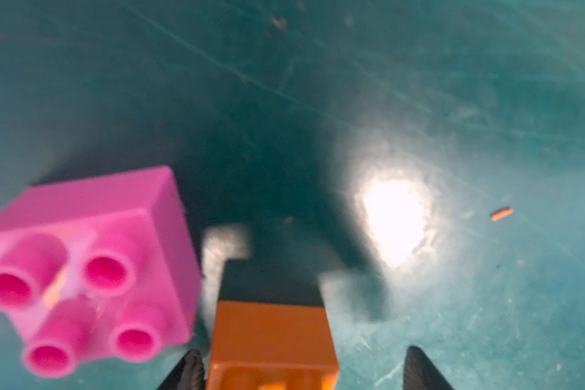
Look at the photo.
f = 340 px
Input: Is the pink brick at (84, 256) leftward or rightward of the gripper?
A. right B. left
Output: B. left
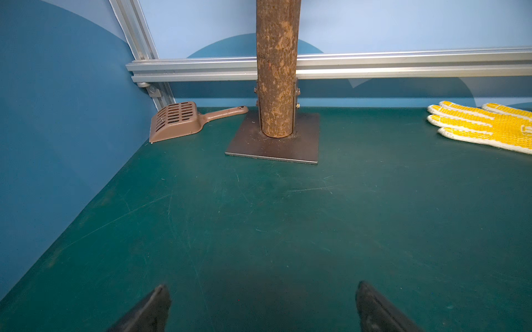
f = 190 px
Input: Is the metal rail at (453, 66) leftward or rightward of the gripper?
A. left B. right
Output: B. right
